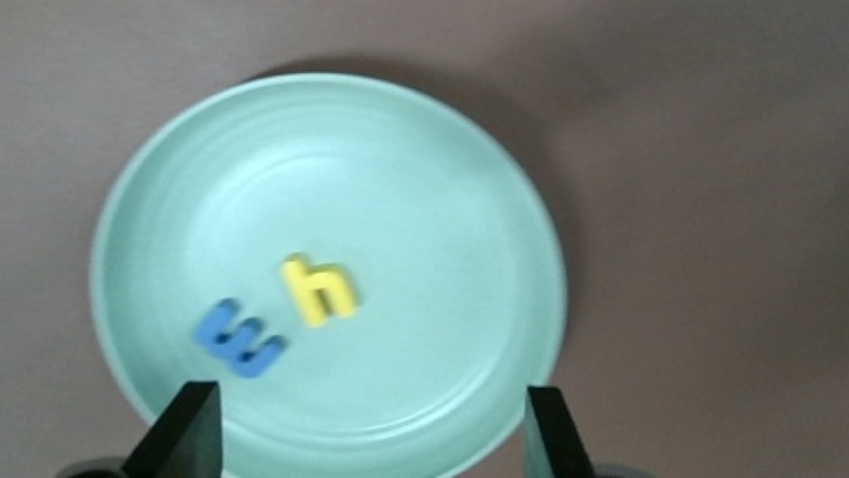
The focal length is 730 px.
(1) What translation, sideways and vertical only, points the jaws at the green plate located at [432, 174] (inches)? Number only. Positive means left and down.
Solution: (-0.6, -1.7)
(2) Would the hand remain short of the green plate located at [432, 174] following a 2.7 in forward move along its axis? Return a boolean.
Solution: true
